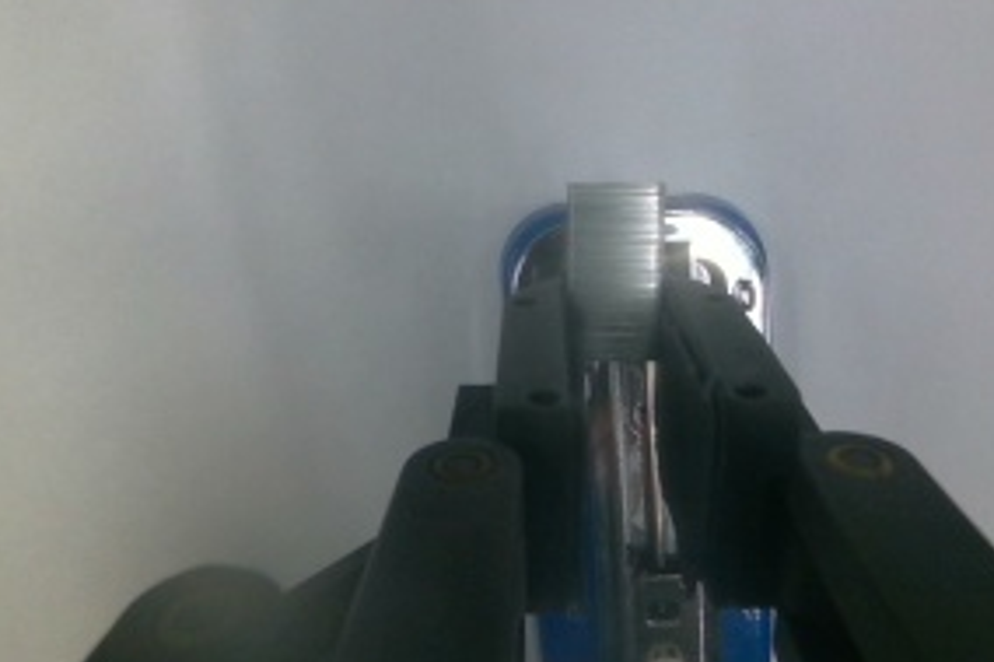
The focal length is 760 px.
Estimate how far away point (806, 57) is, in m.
0.168
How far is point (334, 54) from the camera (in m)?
0.172
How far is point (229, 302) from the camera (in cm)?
17.6
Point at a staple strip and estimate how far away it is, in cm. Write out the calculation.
Position in the image: (614, 264)
Edges: (614, 183), (614, 359)
Span in the image = 359 - 183 = 176 px
Actual span ~ 2.5 cm
Distance = focal length * actual span / span in the image = 760 * 2.5 / 176 = 10.8 cm
